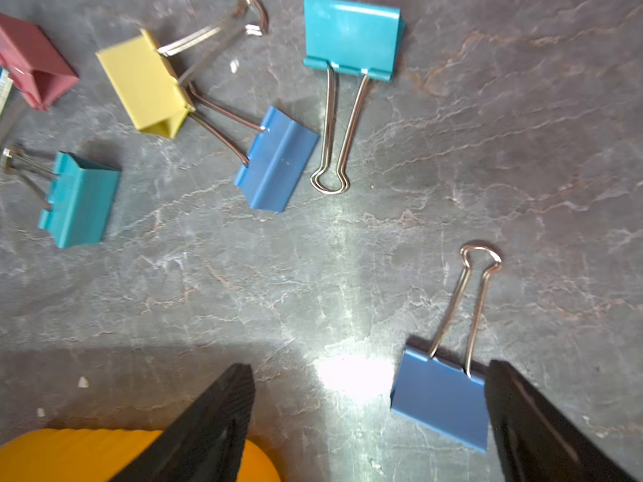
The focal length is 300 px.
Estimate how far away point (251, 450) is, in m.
0.192
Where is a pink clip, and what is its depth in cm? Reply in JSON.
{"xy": [24, 54], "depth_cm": 18.7}
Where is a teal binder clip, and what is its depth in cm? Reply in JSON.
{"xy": [77, 201], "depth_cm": 18.8}
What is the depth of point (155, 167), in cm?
20.0
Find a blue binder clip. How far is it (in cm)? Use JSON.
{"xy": [436, 392], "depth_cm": 16.5}
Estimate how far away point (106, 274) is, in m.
0.212
